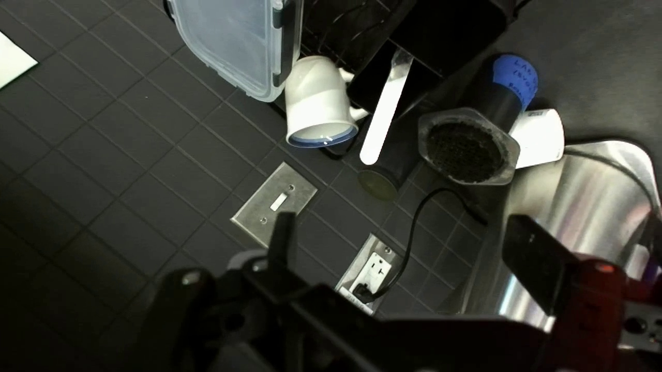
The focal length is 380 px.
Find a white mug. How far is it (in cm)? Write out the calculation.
Position in the image: (318, 103)
Endpoints: (303, 57), (325, 146)
Apparent size = √((325 − 303)² + (146 − 57)²) = 92 px
Real size ≈ 11.6 cm
Distance from the camera = focal length × real size / apparent size = 380 × 11.6 / 92 = 47.9 cm
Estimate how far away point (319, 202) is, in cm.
54.3
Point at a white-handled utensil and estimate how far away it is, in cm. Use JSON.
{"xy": [385, 111], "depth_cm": 34.1}
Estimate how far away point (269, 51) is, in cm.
36.3
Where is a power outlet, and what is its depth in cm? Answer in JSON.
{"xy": [370, 274], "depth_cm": 52.9}
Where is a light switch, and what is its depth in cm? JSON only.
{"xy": [274, 204], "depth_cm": 52.1}
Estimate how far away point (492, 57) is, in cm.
40.9
